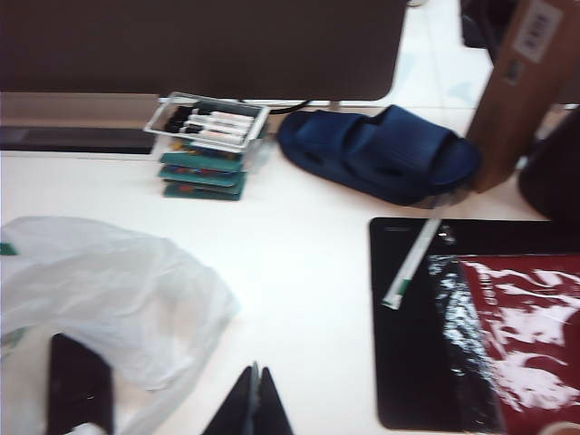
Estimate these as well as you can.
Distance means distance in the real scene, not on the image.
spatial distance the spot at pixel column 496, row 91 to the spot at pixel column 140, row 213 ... 53.9 centimeters
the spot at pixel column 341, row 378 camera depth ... 48.0 centimeters
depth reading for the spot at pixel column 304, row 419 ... 45.6 centimeters
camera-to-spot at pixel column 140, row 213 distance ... 64.7 centimeters
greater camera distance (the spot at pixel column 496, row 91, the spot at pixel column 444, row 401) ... The spot at pixel column 496, row 91
